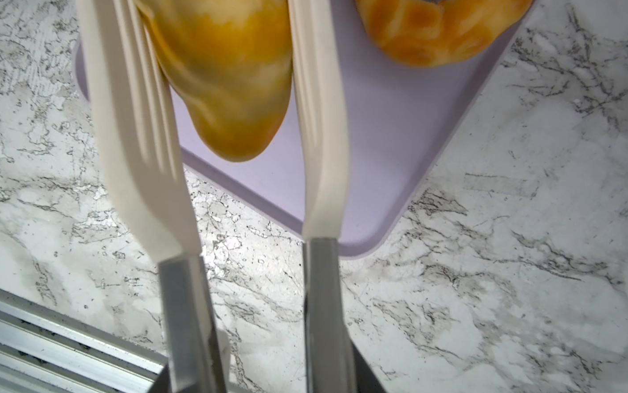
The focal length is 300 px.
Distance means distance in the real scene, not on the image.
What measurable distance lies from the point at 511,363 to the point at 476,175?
0.159 meters

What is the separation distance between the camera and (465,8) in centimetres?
19.1

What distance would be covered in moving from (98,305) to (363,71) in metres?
0.288

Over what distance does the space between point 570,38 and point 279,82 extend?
0.833 ft

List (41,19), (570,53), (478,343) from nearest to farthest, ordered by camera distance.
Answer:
(41,19), (570,53), (478,343)

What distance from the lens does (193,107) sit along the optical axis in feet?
0.319

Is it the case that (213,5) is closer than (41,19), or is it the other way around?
(213,5)

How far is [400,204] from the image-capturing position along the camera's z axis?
0.244 m

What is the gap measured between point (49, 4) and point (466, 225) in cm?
36.5

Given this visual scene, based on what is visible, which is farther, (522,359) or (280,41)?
(522,359)

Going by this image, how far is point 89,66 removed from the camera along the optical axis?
0.199ft

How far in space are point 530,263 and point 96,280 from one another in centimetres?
36.4

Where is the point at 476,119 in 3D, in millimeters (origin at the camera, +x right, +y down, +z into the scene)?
(121, -56, 246)

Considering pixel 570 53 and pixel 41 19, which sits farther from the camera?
pixel 570 53

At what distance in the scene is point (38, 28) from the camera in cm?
19.3

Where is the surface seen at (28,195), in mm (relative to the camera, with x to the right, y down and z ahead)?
(-240, 0, 217)

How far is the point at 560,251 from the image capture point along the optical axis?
277 mm

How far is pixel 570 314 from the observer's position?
29.0cm

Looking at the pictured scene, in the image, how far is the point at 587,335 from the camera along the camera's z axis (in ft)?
0.972

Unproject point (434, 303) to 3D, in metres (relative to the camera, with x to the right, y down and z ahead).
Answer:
(0.098, 0.083, 0.276)

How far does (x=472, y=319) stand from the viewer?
282mm

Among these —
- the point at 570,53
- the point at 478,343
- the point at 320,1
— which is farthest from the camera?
the point at 478,343

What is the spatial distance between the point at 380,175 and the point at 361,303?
10.4 cm
